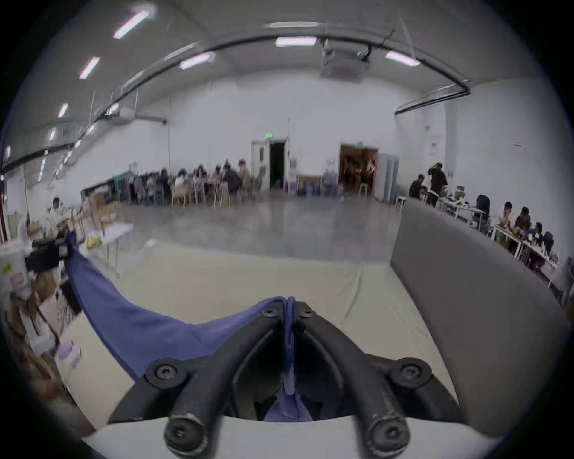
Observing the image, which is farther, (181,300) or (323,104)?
(323,104)

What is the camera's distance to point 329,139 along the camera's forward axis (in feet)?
19.35

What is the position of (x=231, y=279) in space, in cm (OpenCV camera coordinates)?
(-34.7, 30.9, 99.4)

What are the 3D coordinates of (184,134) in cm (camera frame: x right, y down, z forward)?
(-473.1, -439.7, 616.8)

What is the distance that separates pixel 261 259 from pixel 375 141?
22.777 feet

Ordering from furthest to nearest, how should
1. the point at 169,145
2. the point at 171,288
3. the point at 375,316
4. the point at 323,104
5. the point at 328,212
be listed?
1. the point at 169,145
2. the point at 323,104
3. the point at 328,212
4. the point at 171,288
5. the point at 375,316

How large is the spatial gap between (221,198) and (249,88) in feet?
16.09

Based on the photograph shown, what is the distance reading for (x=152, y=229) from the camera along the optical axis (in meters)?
3.02

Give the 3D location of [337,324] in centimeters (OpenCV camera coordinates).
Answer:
(23.4, 43.8, 68.4)

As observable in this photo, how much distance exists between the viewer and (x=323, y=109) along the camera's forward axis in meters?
5.46

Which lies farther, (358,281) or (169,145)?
(169,145)

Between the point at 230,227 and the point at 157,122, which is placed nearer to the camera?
the point at 230,227

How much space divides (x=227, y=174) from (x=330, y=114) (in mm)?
4613

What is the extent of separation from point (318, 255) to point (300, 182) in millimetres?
4394

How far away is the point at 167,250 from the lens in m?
1.28

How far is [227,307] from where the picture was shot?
0.78 metres

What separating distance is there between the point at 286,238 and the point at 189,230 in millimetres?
1945

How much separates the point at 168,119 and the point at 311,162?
7.37 m

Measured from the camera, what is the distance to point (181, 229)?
302.5 cm

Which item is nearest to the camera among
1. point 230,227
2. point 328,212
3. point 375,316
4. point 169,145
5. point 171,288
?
point 375,316

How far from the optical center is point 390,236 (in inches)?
116.81

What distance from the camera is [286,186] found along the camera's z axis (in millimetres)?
6591

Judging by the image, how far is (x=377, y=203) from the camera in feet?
17.87
